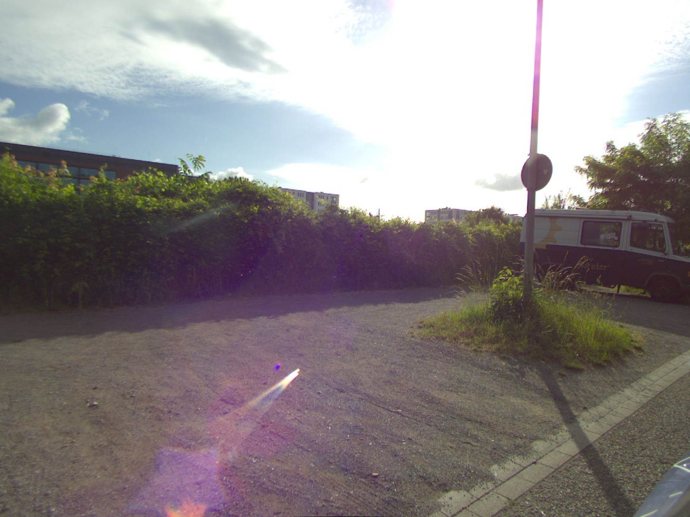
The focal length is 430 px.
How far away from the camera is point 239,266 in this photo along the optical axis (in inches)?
372

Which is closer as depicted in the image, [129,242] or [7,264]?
[7,264]

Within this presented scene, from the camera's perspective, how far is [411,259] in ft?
41.7

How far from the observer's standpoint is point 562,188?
105 ft

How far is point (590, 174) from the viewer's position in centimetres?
1652

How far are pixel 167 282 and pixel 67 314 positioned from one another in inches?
88.1

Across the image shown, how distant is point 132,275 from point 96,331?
2362 millimetres

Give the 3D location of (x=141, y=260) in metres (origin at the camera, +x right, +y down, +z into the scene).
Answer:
(-3.84, 0.05, 8.04)

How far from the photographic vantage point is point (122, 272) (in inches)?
306

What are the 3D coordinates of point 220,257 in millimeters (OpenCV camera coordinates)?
(-2602, -23, 8920)

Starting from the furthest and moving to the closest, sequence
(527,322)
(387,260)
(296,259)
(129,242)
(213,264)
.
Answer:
(387,260)
(296,259)
(213,264)
(129,242)
(527,322)

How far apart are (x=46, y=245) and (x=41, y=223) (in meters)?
0.38

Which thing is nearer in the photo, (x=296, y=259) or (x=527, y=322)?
(x=527, y=322)

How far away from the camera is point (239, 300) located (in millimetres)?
8531

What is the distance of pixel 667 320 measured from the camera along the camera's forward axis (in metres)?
9.21

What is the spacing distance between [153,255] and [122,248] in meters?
0.55

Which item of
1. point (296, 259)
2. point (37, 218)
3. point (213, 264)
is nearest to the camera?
point (37, 218)

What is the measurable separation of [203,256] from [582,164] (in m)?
14.6

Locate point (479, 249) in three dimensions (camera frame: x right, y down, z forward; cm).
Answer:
(502, -34, 1602)

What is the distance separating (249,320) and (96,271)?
306 centimetres

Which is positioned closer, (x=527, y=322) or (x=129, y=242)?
(x=527, y=322)

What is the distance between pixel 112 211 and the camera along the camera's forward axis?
7.81 m

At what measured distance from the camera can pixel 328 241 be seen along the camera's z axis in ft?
36.8
